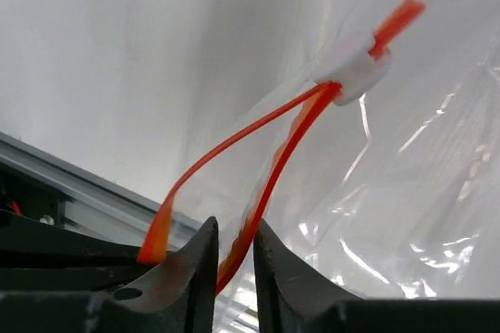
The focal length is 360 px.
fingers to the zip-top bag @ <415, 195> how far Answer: around 18.3 cm
